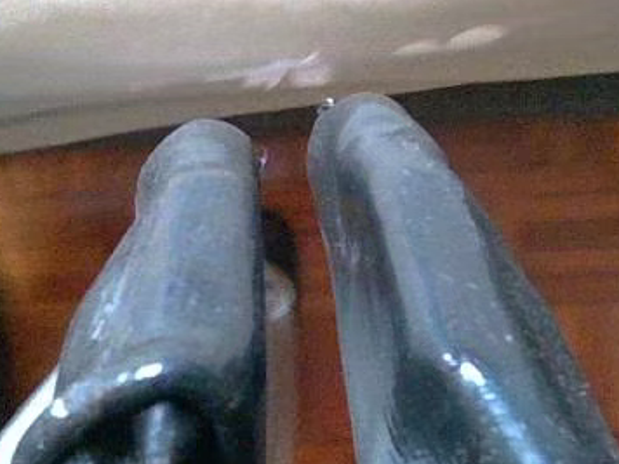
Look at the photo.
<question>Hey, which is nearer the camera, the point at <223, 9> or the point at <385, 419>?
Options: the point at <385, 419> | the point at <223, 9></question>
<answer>the point at <385, 419></answer>
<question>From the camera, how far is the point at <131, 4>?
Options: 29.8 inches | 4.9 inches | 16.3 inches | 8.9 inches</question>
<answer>8.9 inches</answer>
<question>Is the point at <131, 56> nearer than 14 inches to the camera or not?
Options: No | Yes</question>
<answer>Yes</answer>
